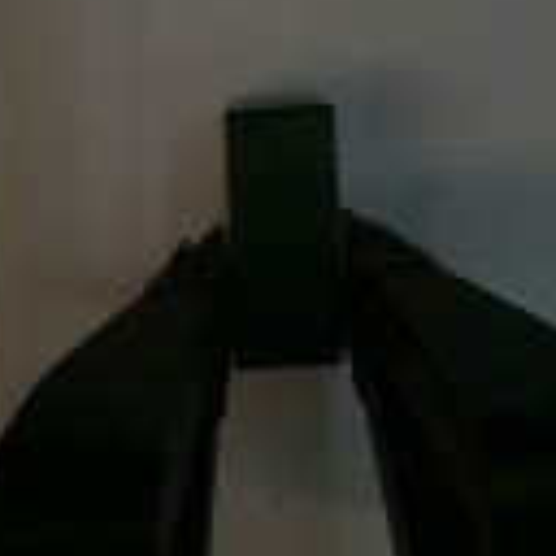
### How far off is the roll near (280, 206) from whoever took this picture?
approximately 0.124 m

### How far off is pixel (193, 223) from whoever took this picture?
approximately 0.161 m

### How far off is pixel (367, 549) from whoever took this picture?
approximately 0.176 m

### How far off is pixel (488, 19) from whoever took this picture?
approximately 0.153 m

